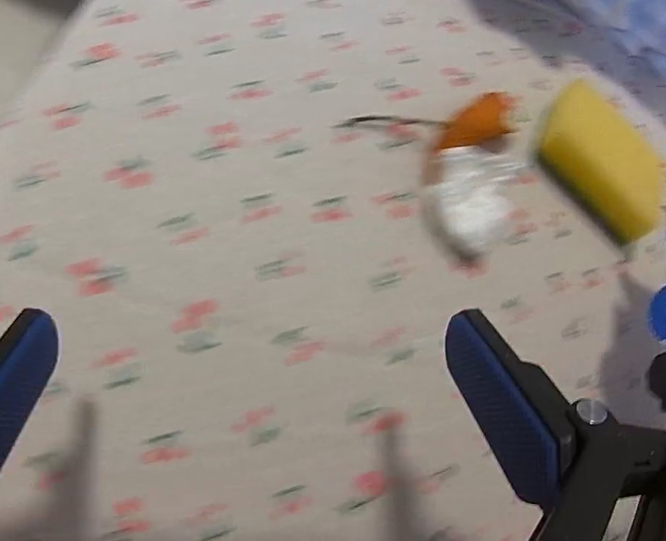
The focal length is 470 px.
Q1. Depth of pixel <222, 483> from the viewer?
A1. I'd estimate 0.148 m.

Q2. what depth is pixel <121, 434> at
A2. Close to 0.142 m.

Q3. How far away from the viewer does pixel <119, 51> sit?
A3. Somewhere near 0.185 m.

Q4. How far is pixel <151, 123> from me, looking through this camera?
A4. Depth: 0.180 m.

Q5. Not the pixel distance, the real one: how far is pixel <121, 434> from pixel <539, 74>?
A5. I get 0.306 m.

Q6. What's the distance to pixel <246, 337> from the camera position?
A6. Close to 0.166 m.

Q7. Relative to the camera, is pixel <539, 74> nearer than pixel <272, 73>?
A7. no

